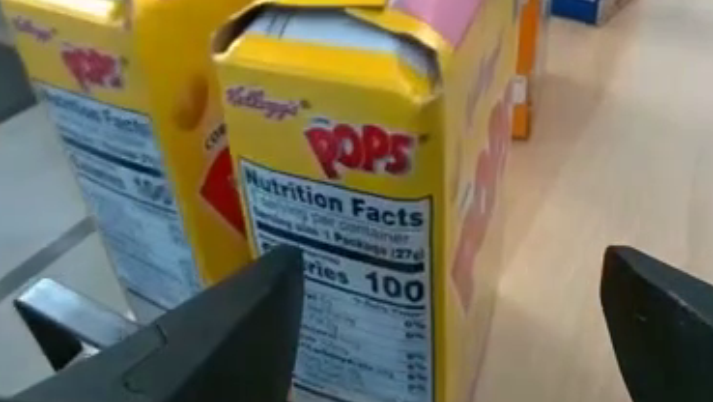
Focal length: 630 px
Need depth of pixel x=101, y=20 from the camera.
approx. 0.113 meters
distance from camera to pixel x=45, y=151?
approx. 2.222 meters
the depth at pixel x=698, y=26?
approx. 0.354 meters
